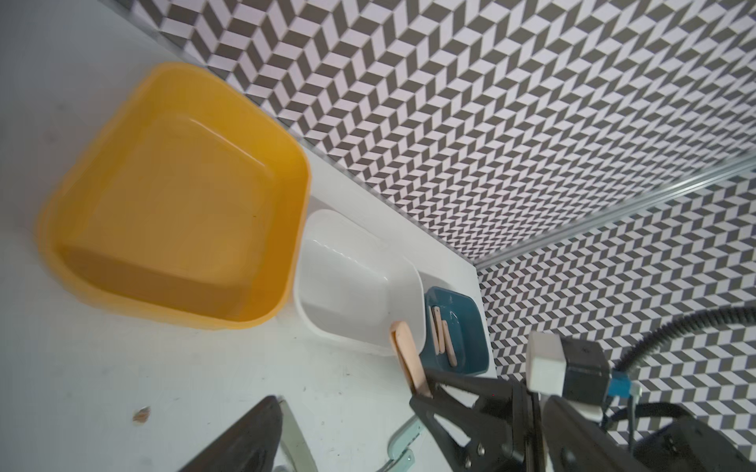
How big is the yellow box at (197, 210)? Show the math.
Real size ≈ 24.4 cm
Edges: (119, 312), (270, 117)
Apparent size = sqrt((270 - 119)^2 + (312 - 117)^2) = 247 px
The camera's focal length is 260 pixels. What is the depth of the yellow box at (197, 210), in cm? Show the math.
Distance from the camera = focal length * real size / apparent size = 260 * 24.4 / 247 = 25.7 cm
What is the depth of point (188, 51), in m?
0.356
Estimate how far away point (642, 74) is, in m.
0.454
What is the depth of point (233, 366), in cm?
27.8
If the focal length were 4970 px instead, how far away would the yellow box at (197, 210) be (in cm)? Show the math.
Distance from the camera = focal length * real size / apparent size = 4970 * 24.4 / 247 = 491.0 cm
